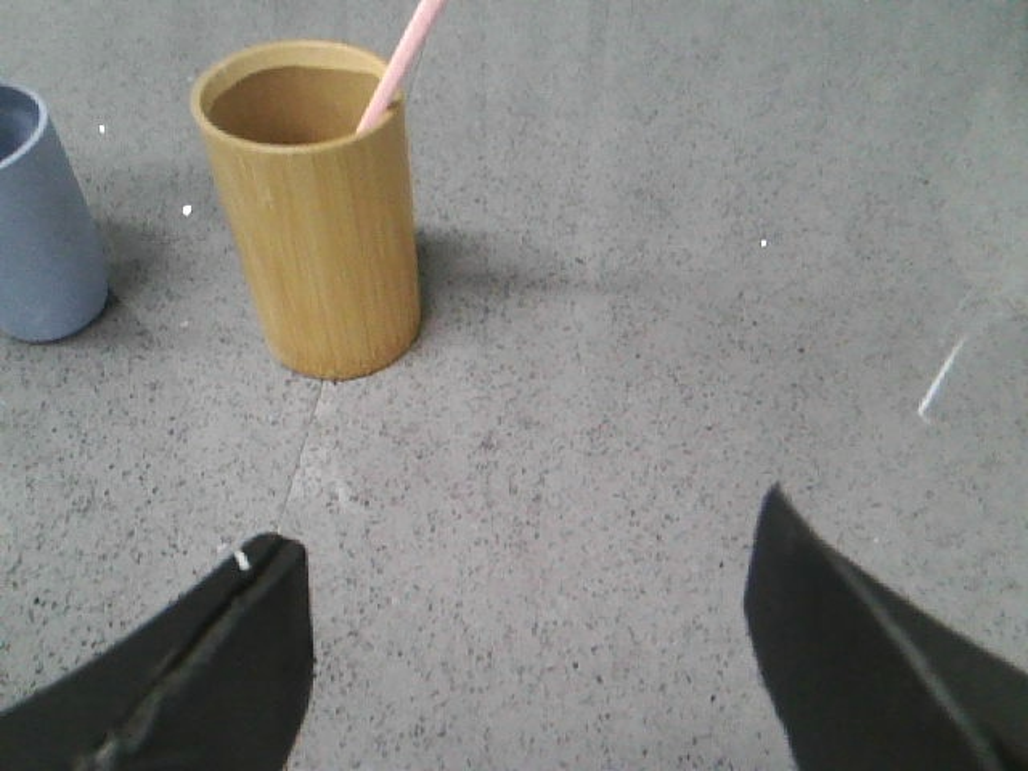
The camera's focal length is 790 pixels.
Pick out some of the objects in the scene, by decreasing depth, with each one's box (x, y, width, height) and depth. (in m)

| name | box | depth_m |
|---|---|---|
| blue cup | [0, 84, 108, 258] | 0.373 |
| bamboo cup | [191, 40, 228, 339] | 0.312 |
| pink straw | [357, 0, 90, 133] | 0.290 |

